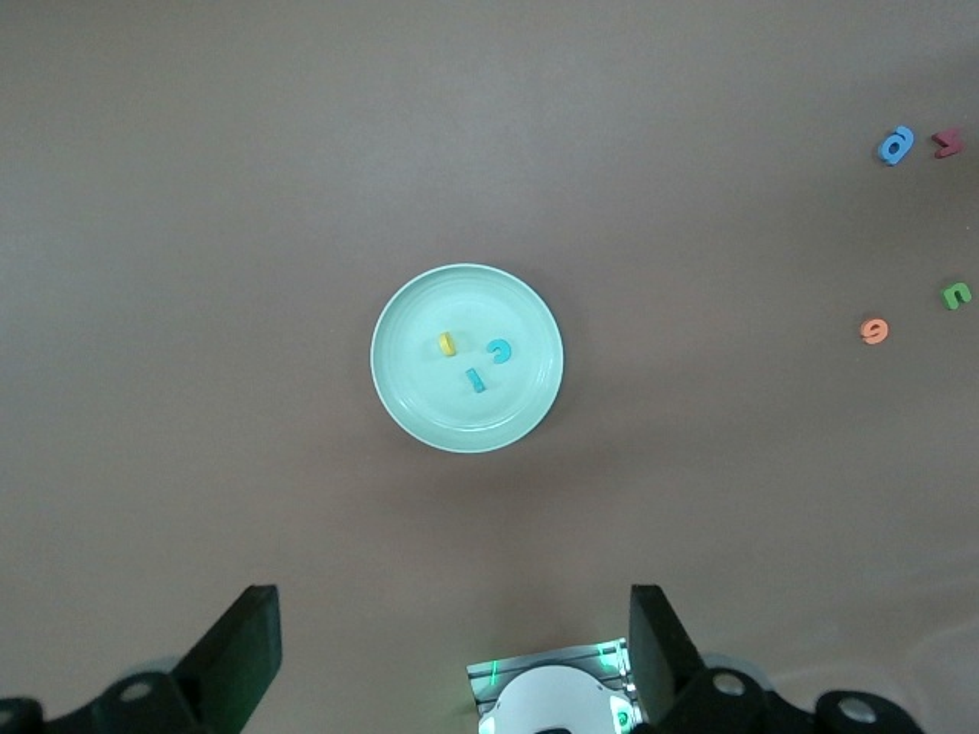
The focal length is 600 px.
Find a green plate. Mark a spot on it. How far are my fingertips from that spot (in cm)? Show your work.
Where the fingertips would meet: pixel (457, 597), depth ≈ 16.4 cm
Green plate: pixel (474, 401), depth ≈ 63.7 cm
Forward = object depth − fingertip depth = 63.7 − 16.4 = 47.3 cm
Right of the fingertips ≈ -1.0 cm
Down from the fingertips ≈ -3.2 cm
Distance = √(forward² + right² + down²) = √(47.3² + (-1.0)² + (-3.2)²) = 47.4 cm
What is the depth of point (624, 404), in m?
0.643
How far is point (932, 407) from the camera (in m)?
0.638
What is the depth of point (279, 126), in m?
0.587
